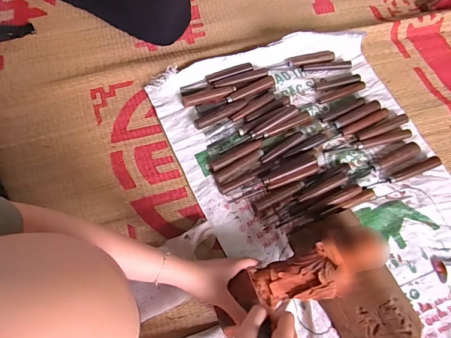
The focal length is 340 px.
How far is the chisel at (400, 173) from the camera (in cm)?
64.3
